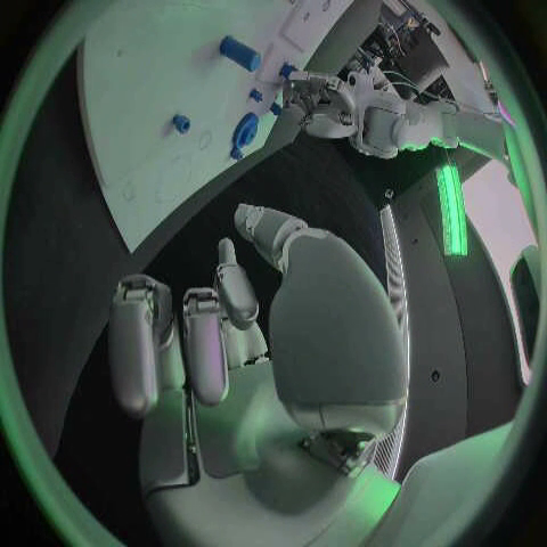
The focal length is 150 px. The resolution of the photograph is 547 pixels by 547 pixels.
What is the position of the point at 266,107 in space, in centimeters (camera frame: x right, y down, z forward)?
(-0.4, -26.4, 24.0)

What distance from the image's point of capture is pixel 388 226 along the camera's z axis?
2.05 m

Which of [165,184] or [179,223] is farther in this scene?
[179,223]

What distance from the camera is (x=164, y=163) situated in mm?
133

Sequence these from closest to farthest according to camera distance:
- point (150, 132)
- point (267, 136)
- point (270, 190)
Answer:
point (150, 132) < point (267, 136) < point (270, 190)

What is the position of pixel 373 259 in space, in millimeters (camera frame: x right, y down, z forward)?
(1226, -132, 1556)

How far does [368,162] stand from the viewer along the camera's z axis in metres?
2.09

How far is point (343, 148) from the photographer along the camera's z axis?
83.76 inches

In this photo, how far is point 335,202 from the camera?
1453 millimetres

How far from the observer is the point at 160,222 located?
0.691ft

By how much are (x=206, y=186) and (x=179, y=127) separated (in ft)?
0.66

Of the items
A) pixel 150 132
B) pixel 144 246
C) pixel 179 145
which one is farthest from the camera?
pixel 144 246

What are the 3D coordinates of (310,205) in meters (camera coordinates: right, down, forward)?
(0.348, -0.445, 1.195)

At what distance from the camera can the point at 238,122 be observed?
0.21m

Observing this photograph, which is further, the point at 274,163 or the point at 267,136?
the point at 274,163

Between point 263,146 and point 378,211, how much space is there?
289.9 centimetres

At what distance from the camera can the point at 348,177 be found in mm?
1963

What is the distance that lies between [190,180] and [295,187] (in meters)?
1.11

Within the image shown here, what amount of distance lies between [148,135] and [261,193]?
93.5 centimetres

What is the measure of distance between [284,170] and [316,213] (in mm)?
391

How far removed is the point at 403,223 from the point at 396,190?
0.74 metres

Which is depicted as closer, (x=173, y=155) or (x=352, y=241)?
(x=173, y=155)

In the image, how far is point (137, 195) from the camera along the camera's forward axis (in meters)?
0.12
